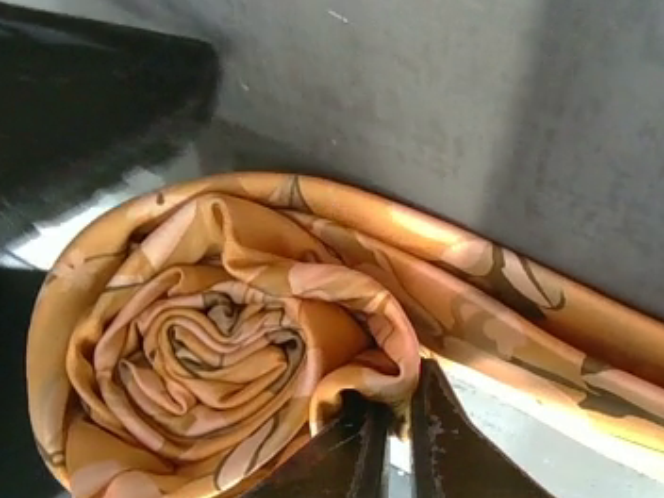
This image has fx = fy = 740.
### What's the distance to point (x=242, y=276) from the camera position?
roughly 116mm

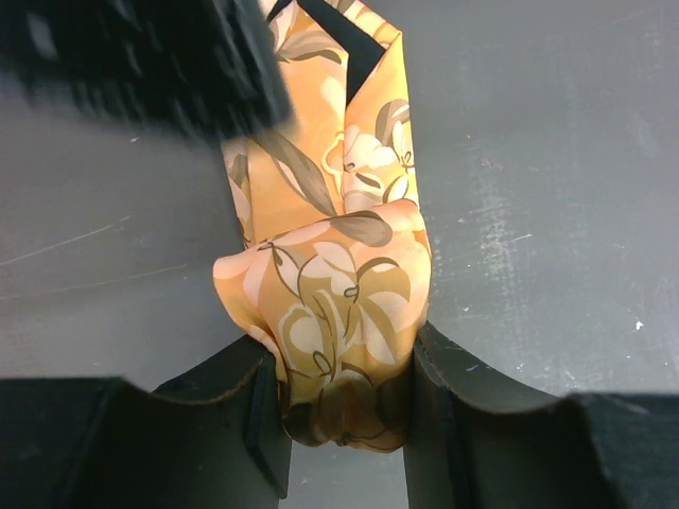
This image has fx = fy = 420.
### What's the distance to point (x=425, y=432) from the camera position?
roughly 85mm

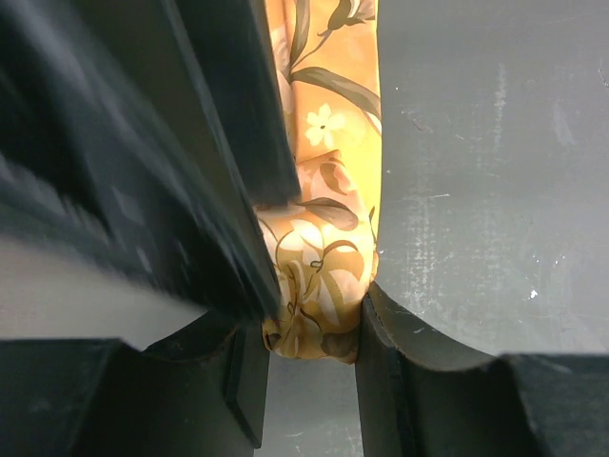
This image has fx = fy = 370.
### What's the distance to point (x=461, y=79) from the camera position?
roughly 143mm

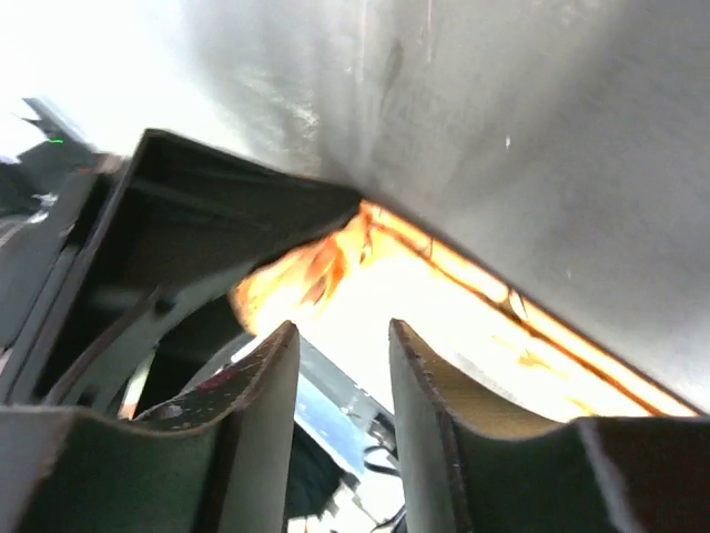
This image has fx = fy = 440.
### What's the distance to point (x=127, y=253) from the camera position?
roughly 146mm

